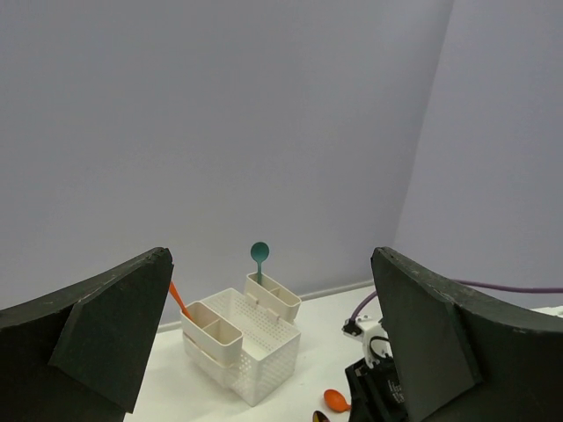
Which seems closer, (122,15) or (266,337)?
(122,15)

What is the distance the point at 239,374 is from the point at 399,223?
0.70 metres

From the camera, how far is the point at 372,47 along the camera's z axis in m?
0.78

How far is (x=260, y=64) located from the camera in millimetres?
666

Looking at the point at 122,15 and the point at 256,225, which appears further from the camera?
the point at 256,225

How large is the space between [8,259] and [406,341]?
678 millimetres

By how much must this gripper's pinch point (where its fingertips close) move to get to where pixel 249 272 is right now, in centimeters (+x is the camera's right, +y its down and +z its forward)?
(-7.9, 12.1, 69.3)

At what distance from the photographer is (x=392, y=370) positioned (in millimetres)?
457

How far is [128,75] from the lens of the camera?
560 mm

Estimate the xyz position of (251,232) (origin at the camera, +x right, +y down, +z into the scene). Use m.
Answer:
(-0.076, 0.039, 0.803)

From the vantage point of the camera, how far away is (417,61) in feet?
2.83

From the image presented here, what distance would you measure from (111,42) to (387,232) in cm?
85.1

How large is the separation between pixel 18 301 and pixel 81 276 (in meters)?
0.10

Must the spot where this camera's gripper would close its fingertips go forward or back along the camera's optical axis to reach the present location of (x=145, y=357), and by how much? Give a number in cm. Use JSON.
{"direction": "back", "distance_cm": 2.7}

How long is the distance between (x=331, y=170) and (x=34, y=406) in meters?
0.81

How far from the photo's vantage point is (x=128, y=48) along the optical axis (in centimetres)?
54.7

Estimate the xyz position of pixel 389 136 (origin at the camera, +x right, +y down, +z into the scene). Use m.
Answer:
(0.279, -0.210, 0.911)

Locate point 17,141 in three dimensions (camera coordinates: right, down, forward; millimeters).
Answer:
(-404, -113, 516)

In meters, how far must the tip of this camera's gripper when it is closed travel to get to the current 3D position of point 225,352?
0.45

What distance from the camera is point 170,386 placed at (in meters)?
0.60

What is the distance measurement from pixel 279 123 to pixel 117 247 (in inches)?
16.12

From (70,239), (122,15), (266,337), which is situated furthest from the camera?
(266,337)

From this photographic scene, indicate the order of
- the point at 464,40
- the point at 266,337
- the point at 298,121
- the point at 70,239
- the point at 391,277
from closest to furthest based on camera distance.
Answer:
the point at 391,277
the point at 70,239
the point at 266,337
the point at 298,121
the point at 464,40

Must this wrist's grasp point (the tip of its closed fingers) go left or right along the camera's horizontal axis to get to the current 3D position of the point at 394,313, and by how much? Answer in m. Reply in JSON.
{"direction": "right", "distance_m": 0.044}

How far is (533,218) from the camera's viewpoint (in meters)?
0.75

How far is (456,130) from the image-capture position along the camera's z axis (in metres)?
0.88
